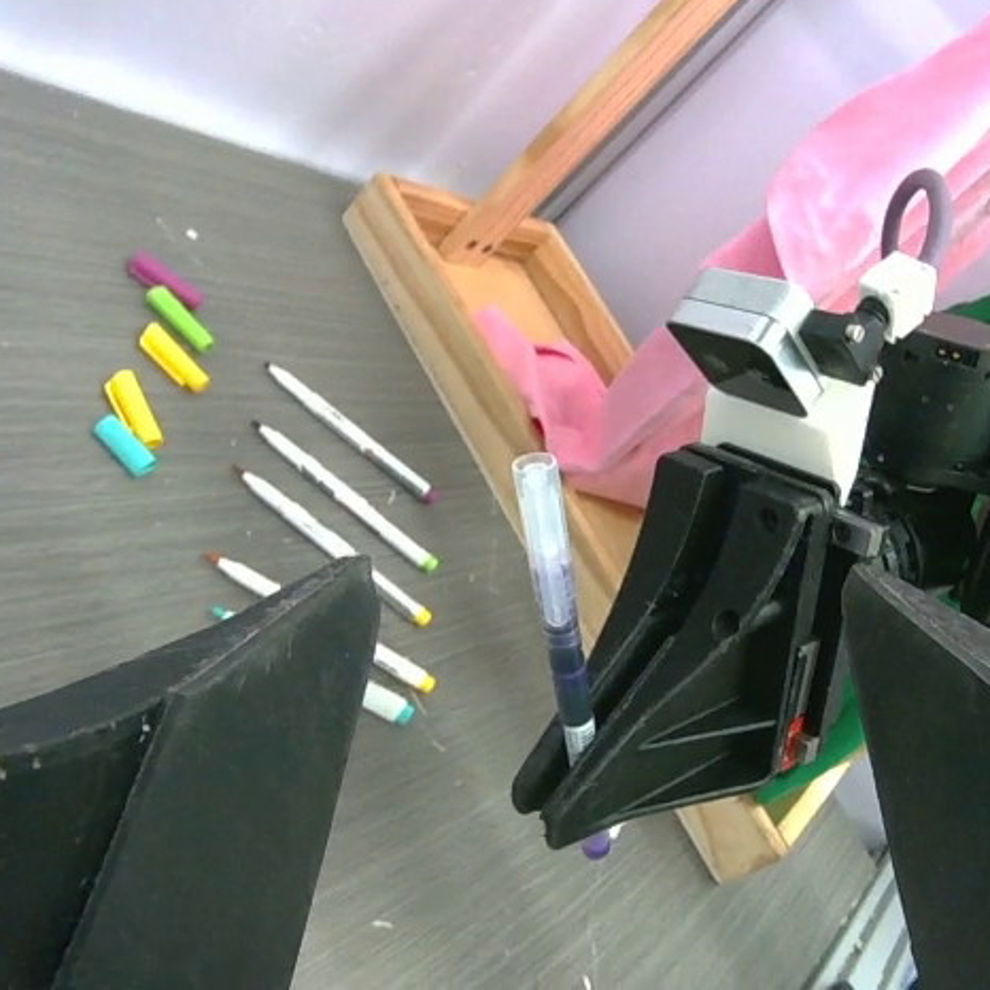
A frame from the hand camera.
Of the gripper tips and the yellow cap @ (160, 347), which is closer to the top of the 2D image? The yellow cap @ (160, 347) is nearer the top of the 2D image than the gripper tips.
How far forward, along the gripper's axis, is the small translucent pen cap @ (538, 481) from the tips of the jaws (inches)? About 1.8in.
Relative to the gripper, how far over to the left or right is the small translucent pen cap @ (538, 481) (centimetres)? Maybe 1.8cm left.
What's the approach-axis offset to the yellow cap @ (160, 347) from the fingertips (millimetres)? 257mm forward.
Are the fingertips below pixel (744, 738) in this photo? No.
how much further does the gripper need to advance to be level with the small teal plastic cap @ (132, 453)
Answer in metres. 0.181m more.
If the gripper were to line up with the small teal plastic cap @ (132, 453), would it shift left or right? Left.
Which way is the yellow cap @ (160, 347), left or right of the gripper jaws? For the yellow cap @ (160, 347), it's left.
